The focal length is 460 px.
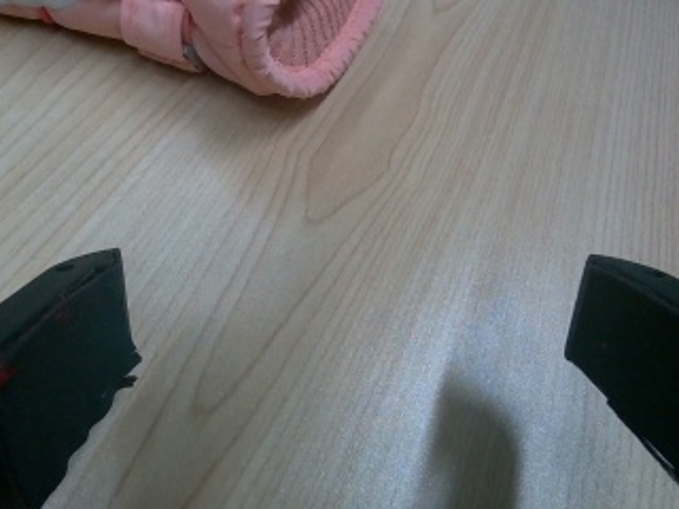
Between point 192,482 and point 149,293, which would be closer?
point 192,482

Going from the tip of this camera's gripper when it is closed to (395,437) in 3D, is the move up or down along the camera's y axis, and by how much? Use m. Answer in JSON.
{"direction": "down", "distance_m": 0.033}

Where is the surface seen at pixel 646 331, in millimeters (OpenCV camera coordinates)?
(47, 12, 75)

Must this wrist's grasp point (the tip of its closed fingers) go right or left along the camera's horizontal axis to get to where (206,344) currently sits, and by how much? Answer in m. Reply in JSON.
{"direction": "left", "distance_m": 0.032}

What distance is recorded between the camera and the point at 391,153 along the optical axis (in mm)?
148

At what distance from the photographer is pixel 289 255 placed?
0.121 meters

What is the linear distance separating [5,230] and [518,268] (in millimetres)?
137

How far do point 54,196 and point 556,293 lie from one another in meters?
0.139

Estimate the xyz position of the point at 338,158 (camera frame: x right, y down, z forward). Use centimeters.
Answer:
(-0.1, -3.0, 14.3)

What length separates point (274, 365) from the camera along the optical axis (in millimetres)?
104

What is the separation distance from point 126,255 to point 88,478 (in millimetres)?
52

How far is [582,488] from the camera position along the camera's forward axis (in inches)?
3.95

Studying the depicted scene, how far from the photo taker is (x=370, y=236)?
12.8 centimetres

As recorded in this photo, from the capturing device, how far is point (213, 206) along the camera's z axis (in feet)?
0.413

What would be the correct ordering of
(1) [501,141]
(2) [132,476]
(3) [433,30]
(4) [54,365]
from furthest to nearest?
1. (3) [433,30]
2. (1) [501,141]
3. (2) [132,476]
4. (4) [54,365]

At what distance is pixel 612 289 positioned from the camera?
8.2cm

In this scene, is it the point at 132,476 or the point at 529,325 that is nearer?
the point at 132,476

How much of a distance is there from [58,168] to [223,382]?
0.264 feet

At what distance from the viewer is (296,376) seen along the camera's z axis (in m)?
0.104

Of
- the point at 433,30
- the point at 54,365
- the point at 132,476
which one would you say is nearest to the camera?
the point at 54,365

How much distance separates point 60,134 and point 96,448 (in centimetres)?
9.4

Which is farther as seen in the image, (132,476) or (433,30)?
(433,30)

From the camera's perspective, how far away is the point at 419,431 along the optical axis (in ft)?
0.332

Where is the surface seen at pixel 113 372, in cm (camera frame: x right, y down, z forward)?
(-3.9, 2.0, 7.6)

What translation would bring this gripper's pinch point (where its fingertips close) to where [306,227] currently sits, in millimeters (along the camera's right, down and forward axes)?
(-11, -14, 14)

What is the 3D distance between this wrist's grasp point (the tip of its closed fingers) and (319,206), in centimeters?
2.9
